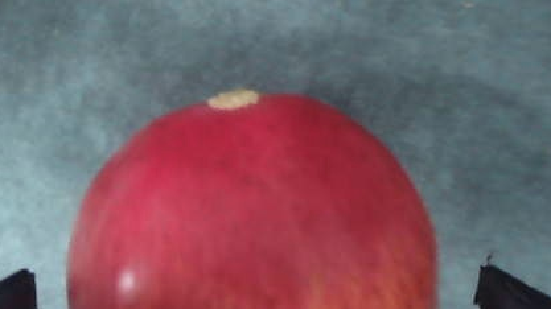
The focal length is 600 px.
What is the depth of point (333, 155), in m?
0.110
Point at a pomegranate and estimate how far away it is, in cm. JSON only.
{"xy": [253, 272], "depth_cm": 9.3}
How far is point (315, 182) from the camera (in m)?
0.104
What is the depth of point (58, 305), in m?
0.116
